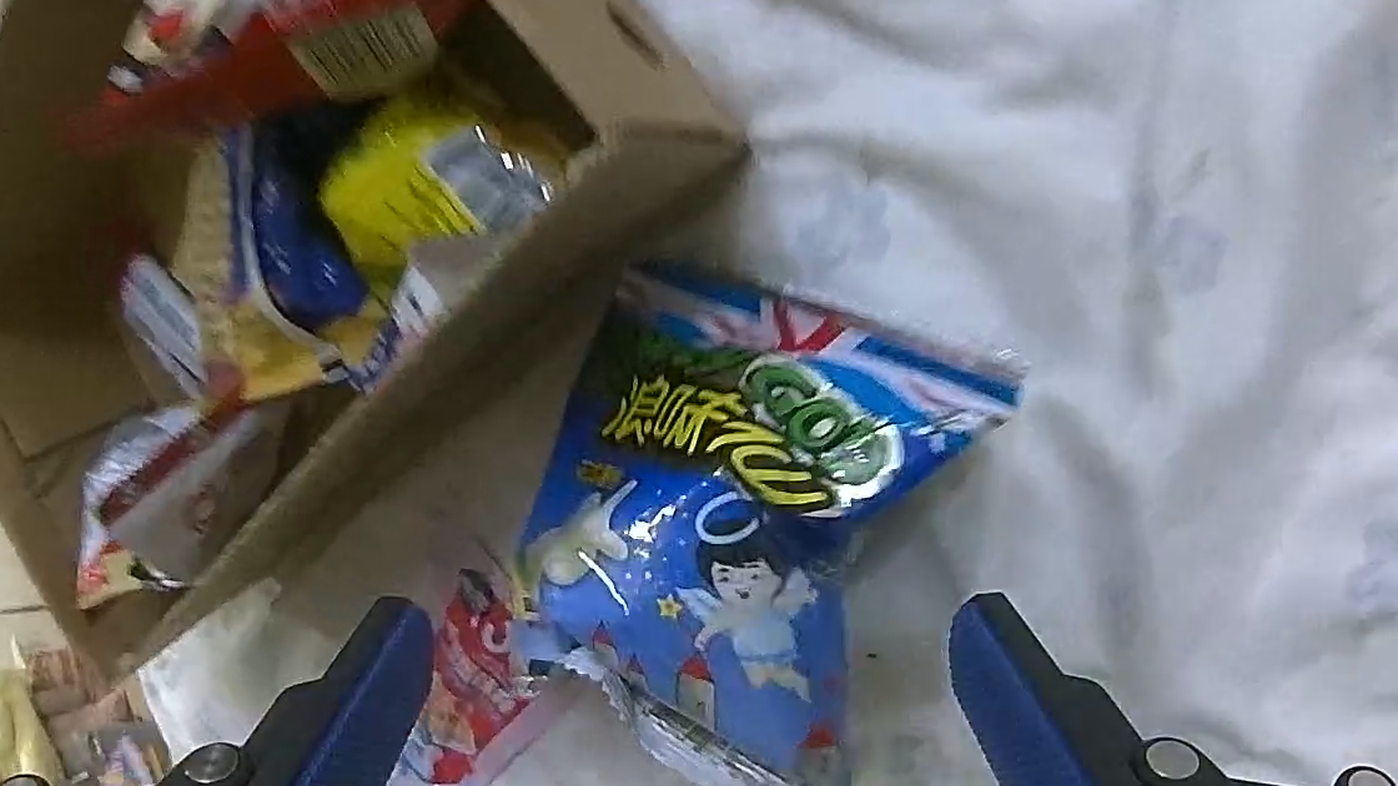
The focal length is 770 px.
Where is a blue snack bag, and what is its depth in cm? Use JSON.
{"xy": [738, 423], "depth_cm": 13.4}
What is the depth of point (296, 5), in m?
0.129
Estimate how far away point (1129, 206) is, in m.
0.130
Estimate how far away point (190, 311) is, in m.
0.254
